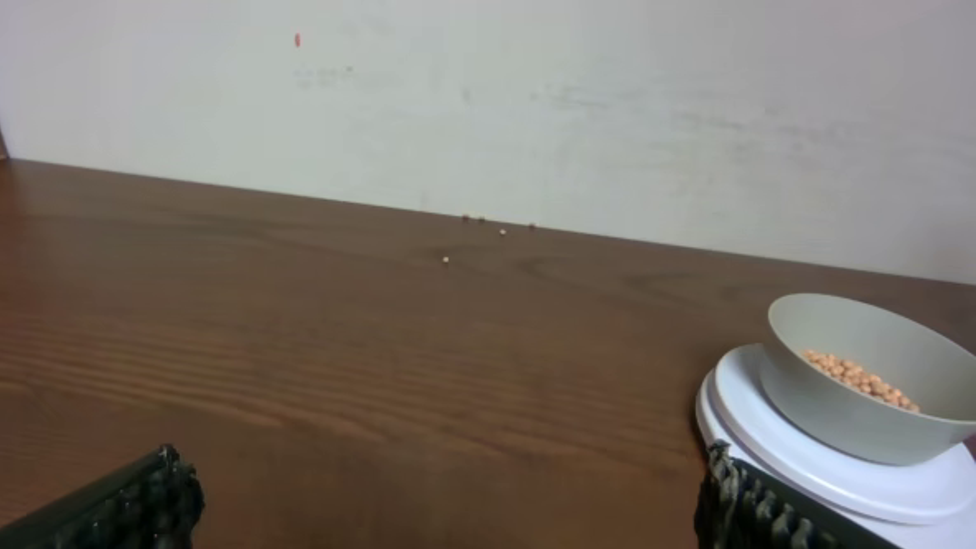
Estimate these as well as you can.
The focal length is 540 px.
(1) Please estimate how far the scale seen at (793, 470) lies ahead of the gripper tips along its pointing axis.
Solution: 144 millimetres.
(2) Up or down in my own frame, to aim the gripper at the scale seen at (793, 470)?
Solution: Down.
